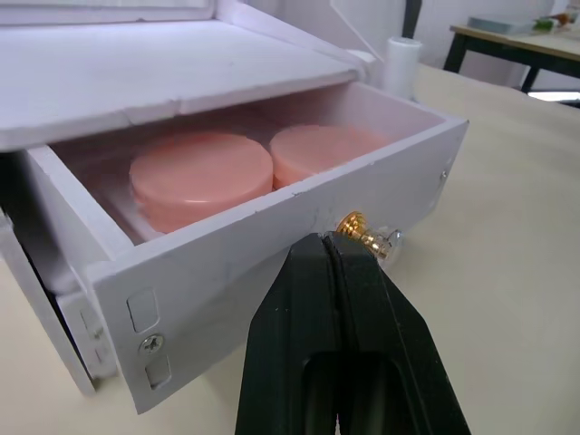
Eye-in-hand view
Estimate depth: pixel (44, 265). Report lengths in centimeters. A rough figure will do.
roughly 11 cm
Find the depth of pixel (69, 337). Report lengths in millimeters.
roughly 129 mm
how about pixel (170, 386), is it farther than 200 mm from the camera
no
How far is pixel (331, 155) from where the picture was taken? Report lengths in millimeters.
roughly 139 mm
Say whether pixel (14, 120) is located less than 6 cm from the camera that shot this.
no
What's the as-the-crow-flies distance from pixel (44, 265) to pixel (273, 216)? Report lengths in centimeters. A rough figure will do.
roughly 8 cm
